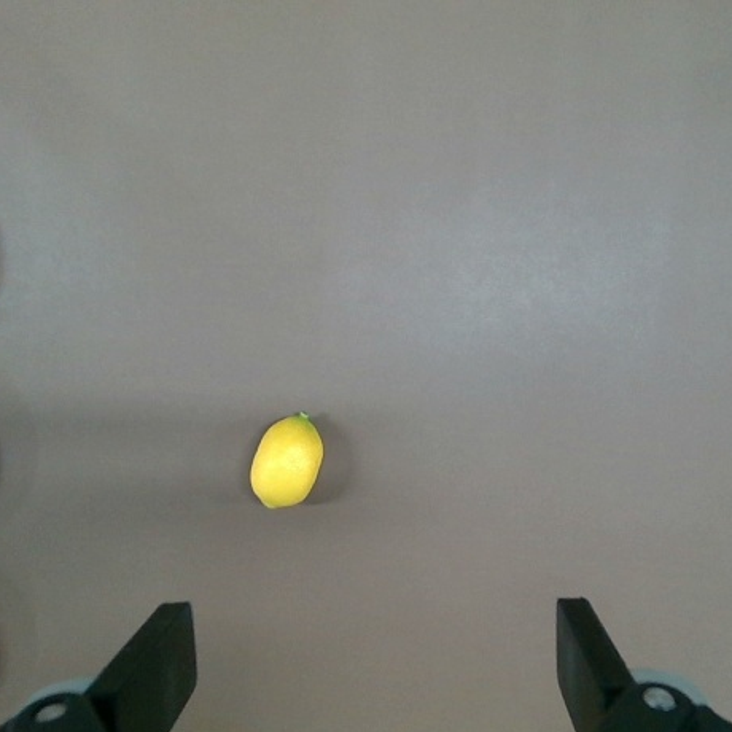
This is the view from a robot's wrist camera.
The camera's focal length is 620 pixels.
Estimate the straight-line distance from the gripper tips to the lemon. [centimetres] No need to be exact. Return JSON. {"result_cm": 40}
